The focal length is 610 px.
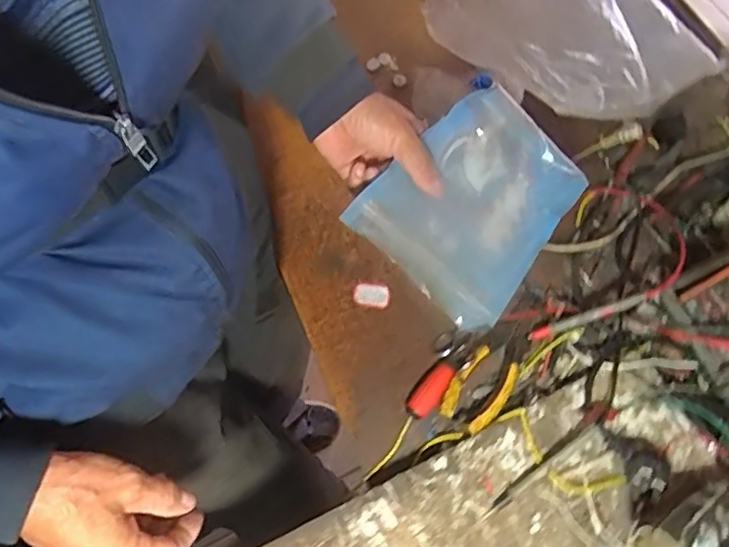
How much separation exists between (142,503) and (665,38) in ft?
2.35

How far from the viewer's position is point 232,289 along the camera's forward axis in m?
0.48

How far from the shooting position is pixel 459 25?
0.72 meters

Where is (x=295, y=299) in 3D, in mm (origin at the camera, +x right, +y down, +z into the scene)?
(-74, 28, 653)

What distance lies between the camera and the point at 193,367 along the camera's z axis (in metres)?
0.55

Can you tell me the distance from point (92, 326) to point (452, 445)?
0.34 m

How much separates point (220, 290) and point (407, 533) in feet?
0.86

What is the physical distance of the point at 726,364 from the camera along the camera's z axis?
0.54 meters

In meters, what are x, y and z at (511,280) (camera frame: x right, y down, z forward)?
(0.133, 0.006, 0.544)

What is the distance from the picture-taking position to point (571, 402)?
0.57 m

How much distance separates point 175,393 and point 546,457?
335 millimetres

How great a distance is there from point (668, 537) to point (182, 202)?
0.43m

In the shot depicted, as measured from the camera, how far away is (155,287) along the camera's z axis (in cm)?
41.9

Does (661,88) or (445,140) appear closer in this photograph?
(445,140)

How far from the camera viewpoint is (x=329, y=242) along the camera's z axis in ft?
2.22

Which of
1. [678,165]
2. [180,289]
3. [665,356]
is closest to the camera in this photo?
[180,289]

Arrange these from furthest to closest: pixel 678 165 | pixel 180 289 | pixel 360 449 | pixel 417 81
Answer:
pixel 360 449, pixel 417 81, pixel 678 165, pixel 180 289

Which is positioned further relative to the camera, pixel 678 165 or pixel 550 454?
pixel 678 165

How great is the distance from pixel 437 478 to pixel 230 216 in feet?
0.97

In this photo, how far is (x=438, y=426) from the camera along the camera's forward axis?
0.59m

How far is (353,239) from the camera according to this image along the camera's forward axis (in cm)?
67.5

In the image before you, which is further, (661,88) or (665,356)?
(661,88)

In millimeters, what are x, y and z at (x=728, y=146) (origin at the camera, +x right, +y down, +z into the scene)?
(429, -149, 703)
